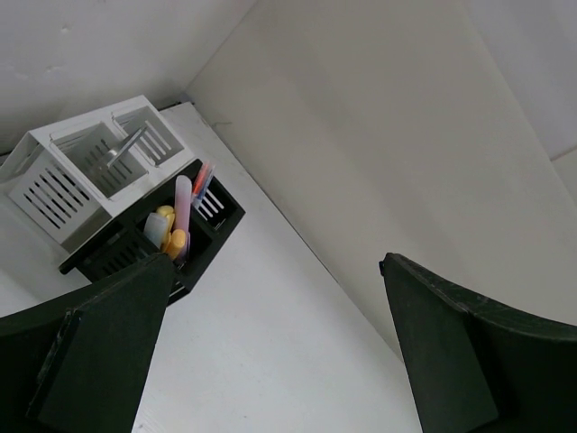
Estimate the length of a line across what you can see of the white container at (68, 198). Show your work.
Actual span ≈ 20.0 cm
Edge pixels: (24, 211), (157, 110)
Span in pixels = √((157 - 24)² + (211 - 110)²) = 167 px
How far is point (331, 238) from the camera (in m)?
0.931
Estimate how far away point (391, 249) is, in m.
0.898
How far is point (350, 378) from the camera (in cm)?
77.3
